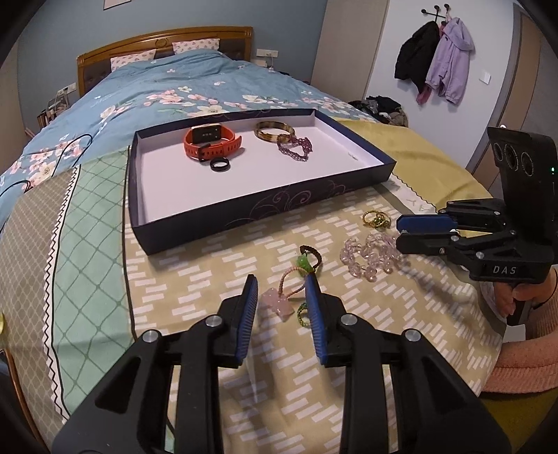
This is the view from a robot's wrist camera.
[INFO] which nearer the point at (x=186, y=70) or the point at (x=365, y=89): The point at (x=186, y=70)
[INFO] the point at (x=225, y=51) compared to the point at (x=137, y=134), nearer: The point at (x=137, y=134)
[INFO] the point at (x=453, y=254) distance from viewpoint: 12 cm
